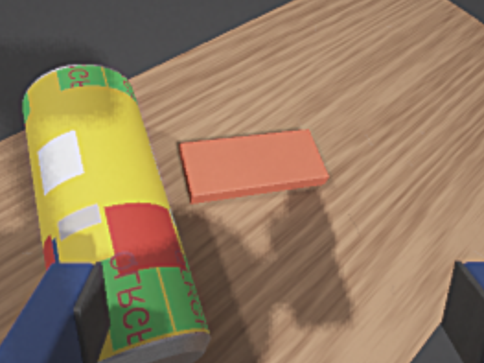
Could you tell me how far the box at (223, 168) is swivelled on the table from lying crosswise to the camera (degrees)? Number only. 15
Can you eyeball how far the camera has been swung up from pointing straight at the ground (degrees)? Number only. 33
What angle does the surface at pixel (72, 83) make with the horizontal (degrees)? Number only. 5
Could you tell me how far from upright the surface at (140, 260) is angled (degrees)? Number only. 75
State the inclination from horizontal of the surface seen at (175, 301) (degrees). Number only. 36
